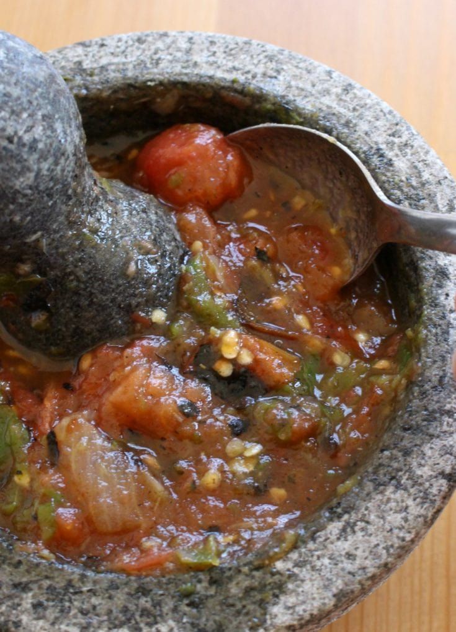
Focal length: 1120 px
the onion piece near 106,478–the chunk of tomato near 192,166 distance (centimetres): 8
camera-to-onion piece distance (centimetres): 24
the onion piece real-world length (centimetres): 3
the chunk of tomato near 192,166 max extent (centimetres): 3
